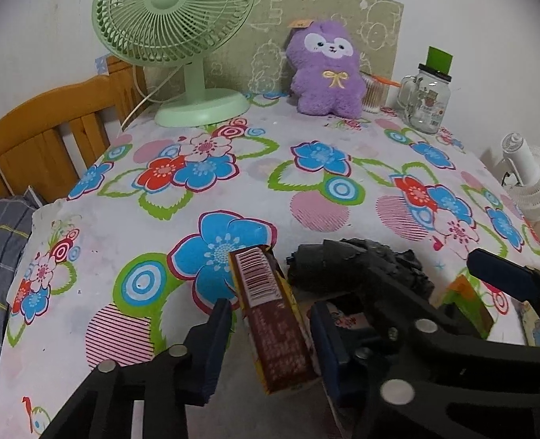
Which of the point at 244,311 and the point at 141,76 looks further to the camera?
the point at 141,76

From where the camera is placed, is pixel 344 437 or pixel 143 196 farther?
pixel 143 196

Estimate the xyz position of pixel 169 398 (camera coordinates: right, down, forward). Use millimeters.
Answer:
(-28, 49, 50)

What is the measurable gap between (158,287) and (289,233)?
11.0 cm

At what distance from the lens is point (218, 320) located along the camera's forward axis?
9.4cm

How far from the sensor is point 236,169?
0.260 metres

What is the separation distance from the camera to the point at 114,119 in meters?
0.470

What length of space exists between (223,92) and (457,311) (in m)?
0.471

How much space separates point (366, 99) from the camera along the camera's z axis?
1.407 feet

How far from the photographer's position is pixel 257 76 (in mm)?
463

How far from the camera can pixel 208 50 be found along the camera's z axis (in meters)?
0.267

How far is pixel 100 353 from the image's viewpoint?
0.115m

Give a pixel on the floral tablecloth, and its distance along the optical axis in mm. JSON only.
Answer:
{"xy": [195, 211], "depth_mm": 211}

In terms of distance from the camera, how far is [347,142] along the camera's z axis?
32.0cm

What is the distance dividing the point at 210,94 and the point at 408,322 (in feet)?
1.520

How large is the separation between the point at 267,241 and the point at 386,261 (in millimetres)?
92

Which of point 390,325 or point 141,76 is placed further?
point 141,76

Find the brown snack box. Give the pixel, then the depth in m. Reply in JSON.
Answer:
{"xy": [274, 321], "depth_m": 0.097}

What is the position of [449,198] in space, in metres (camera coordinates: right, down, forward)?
(0.229, -0.033, 0.249)
